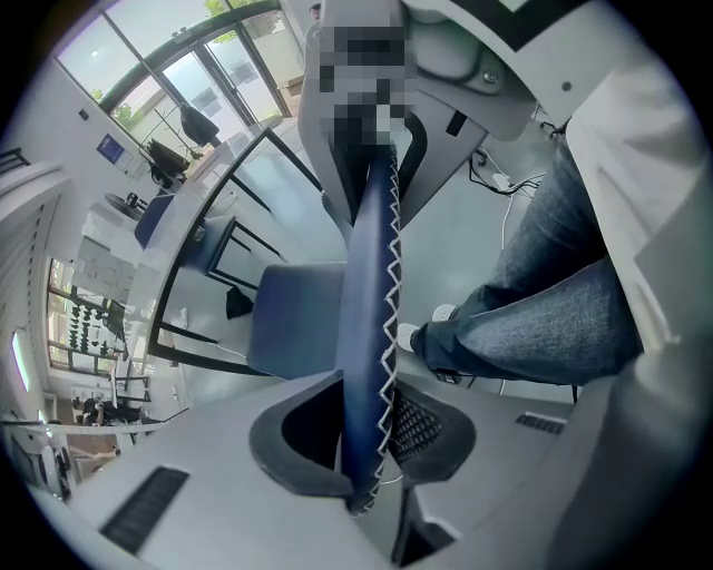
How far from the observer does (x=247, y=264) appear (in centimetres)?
125.4

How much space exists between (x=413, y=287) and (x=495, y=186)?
3.607 ft

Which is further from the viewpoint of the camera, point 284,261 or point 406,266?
point 284,261

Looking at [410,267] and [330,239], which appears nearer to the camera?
[410,267]

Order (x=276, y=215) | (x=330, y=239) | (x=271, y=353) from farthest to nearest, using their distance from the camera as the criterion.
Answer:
(x=276, y=215), (x=330, y=239), (x=271, y=353)

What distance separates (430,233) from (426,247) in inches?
4.64

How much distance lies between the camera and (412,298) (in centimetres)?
90.6

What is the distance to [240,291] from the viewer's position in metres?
1.159

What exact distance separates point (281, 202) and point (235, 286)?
887 mm

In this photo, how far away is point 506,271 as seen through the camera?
29.4 centimetres

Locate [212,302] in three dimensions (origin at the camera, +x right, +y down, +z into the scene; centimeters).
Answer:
(-128.4, 12.9, 123.2)

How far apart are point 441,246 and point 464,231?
20.8cm

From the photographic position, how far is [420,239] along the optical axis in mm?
1010

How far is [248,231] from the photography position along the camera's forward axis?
94.5 centimetres

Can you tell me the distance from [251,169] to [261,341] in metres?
2.626

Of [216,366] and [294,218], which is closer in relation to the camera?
[216,366]

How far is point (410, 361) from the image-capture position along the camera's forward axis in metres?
0.798

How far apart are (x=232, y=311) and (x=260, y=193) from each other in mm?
1324

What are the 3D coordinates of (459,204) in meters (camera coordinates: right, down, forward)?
(0.741, -0.602, 1.028)

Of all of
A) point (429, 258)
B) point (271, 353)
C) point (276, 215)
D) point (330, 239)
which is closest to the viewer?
point (271, 353)

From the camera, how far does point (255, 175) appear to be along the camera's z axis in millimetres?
1785

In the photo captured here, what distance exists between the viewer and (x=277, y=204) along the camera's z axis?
4.706 ft

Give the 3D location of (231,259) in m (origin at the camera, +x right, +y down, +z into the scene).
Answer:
(-1.134, -0.253, 1.313)
